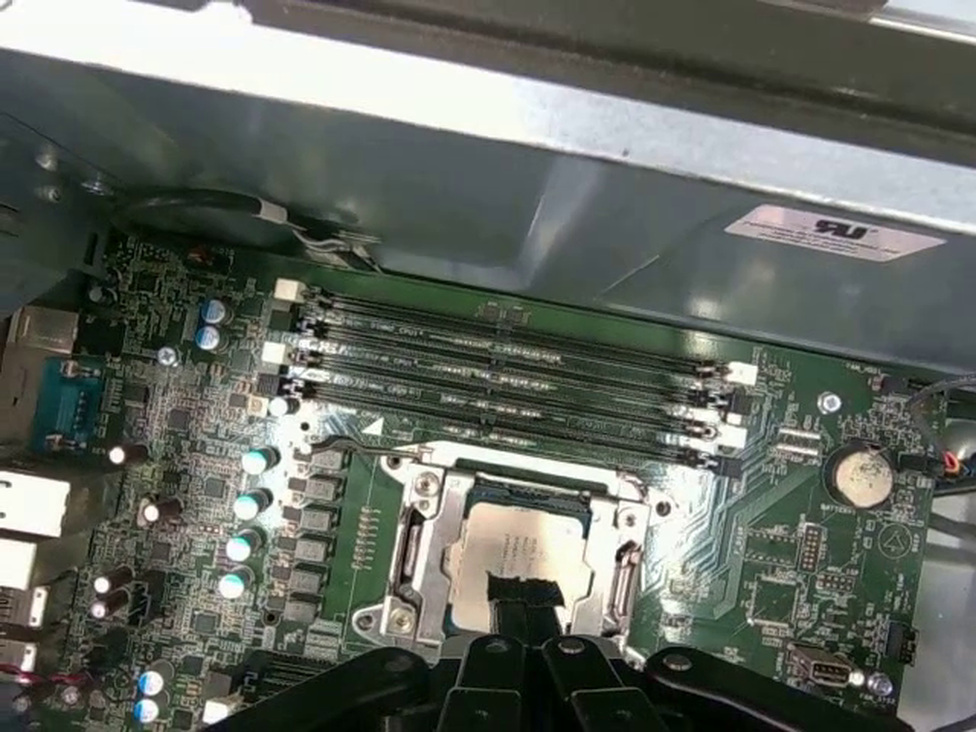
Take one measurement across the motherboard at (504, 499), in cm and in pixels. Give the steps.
True size ≈ 28.7 cm
Opposite edges: (121, 485), (928, 515)
Size in the image = sqrt((928 - 121)^2 + (515 - 485)^2) = 808 px
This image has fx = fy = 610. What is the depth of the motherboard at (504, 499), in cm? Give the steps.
Depth = focal length * true size / size in the image = 610 * 28.7 / 808 = 21.7 cm
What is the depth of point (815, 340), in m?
0.200
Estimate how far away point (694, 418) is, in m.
0.210
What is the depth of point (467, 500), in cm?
20.5
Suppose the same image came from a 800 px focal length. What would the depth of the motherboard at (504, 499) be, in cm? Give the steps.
Depth = focal length * true size / size in the image = 800 * 28.7 / 808 = 28.4 cm
